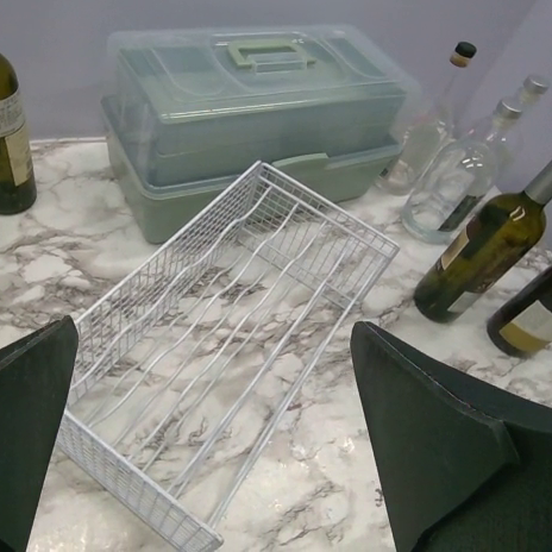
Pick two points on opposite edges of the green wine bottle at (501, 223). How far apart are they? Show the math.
True size ≈ 7.2 cm
Edges: (484, 206), (528, 250)
Size in the image = sqrt((528 - 484)^2 + (250 - 206)^2) = 62 px
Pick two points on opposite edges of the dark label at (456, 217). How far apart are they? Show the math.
True size ≈ 7.1 cm
Edges: (445, 231), (474, 196)
Size in the image = sqrt((474 - 445)^2 + (231 - 196)^2) = 45 px
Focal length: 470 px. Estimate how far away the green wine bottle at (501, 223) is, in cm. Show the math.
Depth = focal length * true size / size in the image = 470 * 7.2 / 62 = 54.6 cm
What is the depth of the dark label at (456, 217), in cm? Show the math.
Depth = focal length * true size / size in the image = 470 * 7.1 / 45 = 74.2 cm
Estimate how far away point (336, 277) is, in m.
0.687
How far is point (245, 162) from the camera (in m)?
0.603
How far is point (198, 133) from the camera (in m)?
0.536
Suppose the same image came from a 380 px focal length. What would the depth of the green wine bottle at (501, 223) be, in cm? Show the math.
Depth = focal length * true size / size in the image = 380 * 7.2 / 62 = 44.1 cm
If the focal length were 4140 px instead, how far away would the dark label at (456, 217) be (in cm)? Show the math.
Depth = focal length * true size / size in the image = 4140 * 7.1 / 45 = 653.2 cm
